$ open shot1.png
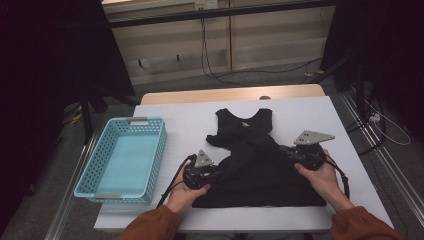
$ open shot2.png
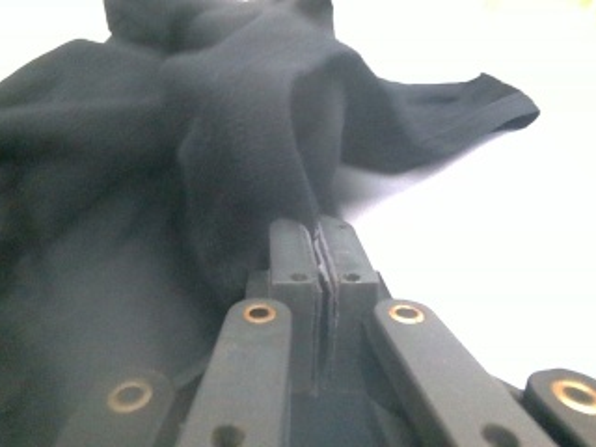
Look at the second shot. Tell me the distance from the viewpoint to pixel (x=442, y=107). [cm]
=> 25.5
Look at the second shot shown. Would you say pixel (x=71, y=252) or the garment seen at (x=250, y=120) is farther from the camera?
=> pixel (x=71, y=252)
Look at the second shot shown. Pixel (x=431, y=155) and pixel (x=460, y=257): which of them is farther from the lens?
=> pixel (x=431, y=155)
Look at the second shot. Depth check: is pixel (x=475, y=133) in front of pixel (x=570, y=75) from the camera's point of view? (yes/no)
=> Yes.
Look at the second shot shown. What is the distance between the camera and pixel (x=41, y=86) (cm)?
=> 16.3
